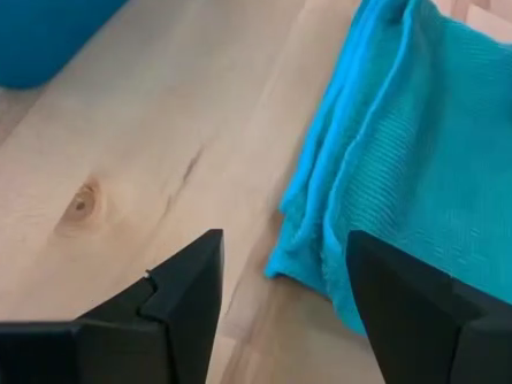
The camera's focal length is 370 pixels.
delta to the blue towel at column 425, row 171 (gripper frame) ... Right: 59 mm, up: 8 mm, forward: 45 mm
